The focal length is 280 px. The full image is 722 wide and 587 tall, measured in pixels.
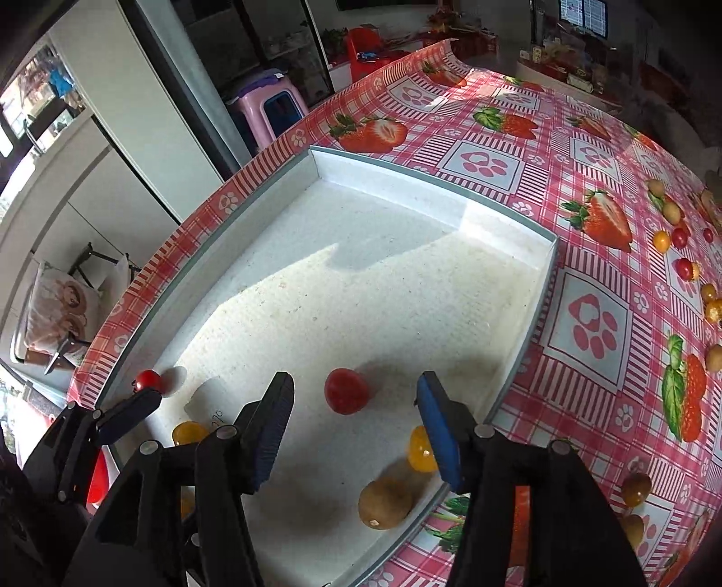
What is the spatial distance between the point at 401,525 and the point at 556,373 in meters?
0.119

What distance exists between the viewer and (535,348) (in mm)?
139

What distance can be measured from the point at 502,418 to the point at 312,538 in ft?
0.404

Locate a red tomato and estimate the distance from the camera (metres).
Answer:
[345,391], 0.129 metres

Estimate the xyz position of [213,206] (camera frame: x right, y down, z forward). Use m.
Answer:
(-0.114, -0.083, 0.195)

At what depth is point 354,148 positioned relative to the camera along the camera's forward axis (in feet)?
0.835

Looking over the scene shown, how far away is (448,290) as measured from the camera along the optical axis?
6.44 inches

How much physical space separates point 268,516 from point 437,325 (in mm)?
150

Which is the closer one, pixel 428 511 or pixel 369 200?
pixel 428 511

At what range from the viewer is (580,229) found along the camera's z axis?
165 millimetres

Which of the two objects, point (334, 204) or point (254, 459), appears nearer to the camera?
point (254, 459)

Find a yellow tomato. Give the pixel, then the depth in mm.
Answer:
(420, 449), 113 mm

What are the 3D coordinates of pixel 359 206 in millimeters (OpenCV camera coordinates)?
(5, -81, 210)

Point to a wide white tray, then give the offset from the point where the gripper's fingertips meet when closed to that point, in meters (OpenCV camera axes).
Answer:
[451, 190], offset (0.064, -0.115, 0.035)

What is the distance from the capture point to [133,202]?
0.845 m

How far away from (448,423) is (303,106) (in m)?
1.508

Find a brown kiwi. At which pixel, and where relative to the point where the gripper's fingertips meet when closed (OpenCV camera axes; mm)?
[386,504], offset (13, 50, -29)

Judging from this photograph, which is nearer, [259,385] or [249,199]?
[259,385]

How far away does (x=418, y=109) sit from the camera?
0.286 m

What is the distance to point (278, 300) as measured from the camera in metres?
0.183

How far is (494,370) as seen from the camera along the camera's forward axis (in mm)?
136
